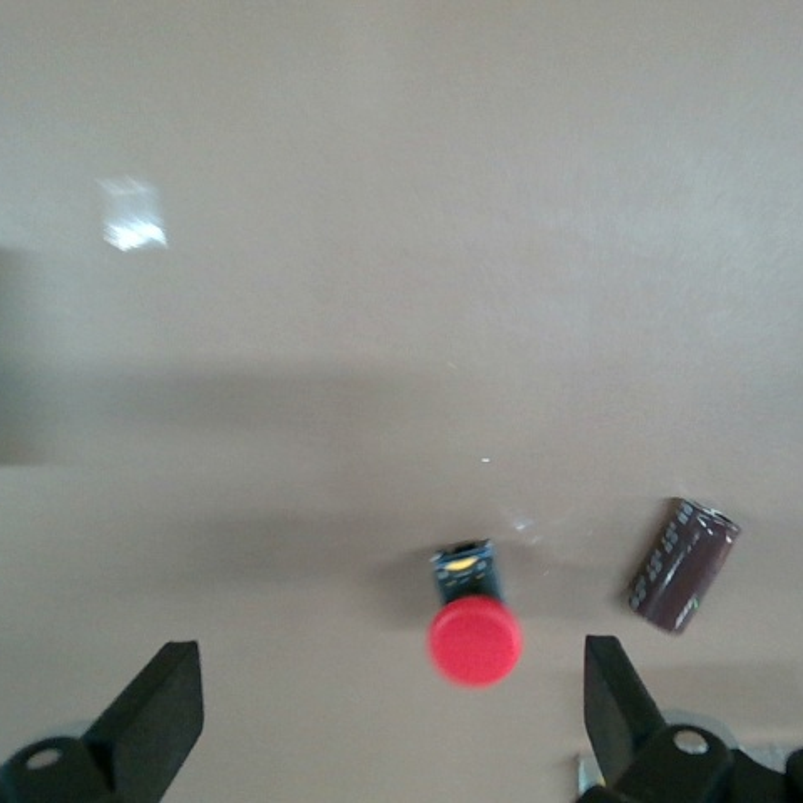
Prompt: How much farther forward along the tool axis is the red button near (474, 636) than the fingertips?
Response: 0.098 m more.

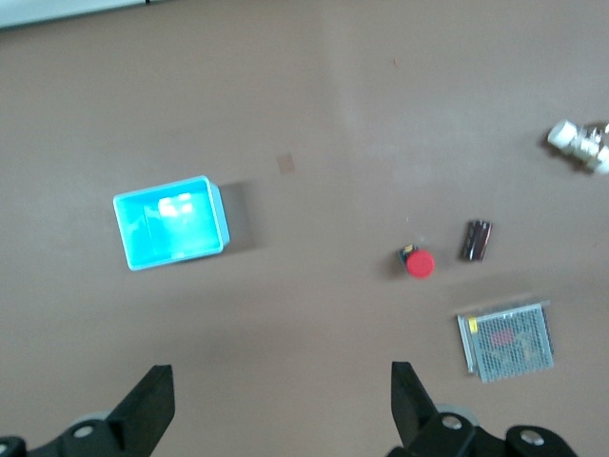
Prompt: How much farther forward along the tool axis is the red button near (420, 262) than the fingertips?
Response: 0.346 m more.

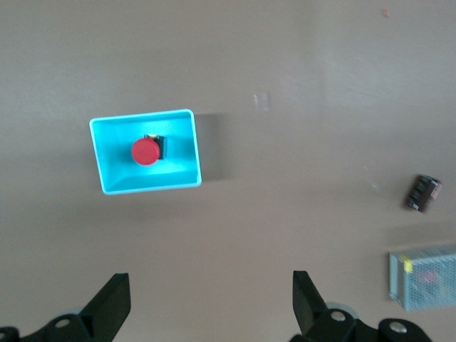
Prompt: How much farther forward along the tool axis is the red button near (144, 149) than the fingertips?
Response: 0.219 m more.

